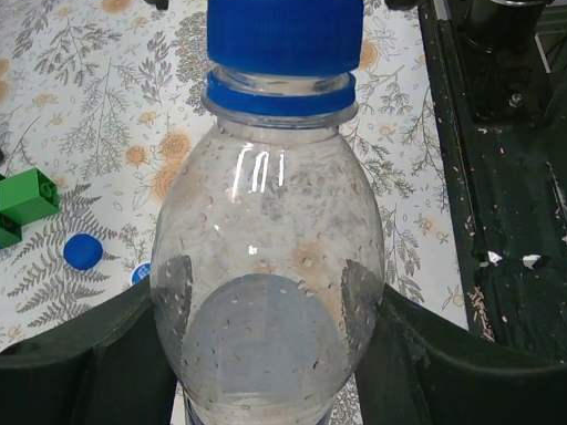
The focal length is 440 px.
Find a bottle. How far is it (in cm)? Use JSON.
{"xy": [266, 275], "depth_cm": 8.7}
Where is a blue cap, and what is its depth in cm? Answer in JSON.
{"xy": [276, 28], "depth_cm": 7.1}
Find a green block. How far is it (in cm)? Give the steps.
Position in the image: (28, 197)
Opposite edges: (18, 175), (35, 220)
Span in pixels = √((35 - 18)² + (220 - 175)²) = 48 px
True span ≈ 4.3 cm
Depth = focal length · true span / span in pixels = 440 · 4.3 / 48 = 39.4 cm
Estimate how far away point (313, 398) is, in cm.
10.2
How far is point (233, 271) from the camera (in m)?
0.09
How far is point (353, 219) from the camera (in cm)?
9.3
